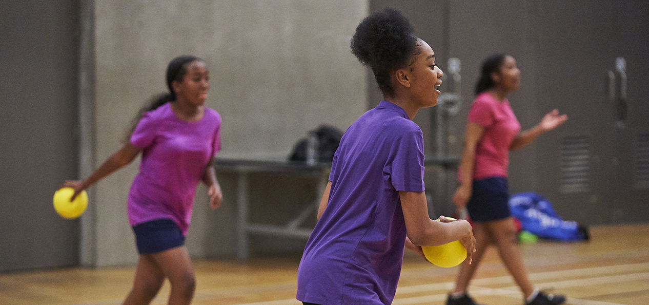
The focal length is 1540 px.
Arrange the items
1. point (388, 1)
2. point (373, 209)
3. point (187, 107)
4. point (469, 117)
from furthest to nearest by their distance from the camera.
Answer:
point (388, 1) → point (469, 117) → point (187, 107) → point (373, 209)

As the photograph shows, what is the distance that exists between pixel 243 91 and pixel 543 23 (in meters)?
6.29

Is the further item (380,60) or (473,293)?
(473,293)

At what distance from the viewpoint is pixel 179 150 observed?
27.3 feet

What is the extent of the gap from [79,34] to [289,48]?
296 centimetres

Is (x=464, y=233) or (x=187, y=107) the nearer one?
(x=464, y=233)

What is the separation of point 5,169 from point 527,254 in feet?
18.8

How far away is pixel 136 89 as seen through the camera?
14945 millimetres

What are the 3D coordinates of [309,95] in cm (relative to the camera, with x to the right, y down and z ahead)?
(-16, -63, 1716)

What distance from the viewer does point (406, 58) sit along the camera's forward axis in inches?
183

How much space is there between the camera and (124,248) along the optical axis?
14883 millimetres

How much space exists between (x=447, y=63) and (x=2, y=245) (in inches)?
293

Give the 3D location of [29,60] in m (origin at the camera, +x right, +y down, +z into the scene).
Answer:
(-2.71, -0.85, 14.16)

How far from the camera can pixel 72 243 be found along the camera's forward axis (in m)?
14.7

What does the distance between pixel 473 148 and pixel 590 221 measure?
457 inches

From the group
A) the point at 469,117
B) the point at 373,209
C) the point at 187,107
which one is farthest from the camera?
the point at 469,117

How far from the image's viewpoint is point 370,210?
14.6 feet

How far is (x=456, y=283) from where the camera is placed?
10.7 metres

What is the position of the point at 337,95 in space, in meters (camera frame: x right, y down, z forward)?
(0.15, -0.65, 17.58)

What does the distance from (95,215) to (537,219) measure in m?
6.39

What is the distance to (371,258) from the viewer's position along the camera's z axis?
4.44 meters

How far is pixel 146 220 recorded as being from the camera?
813cm
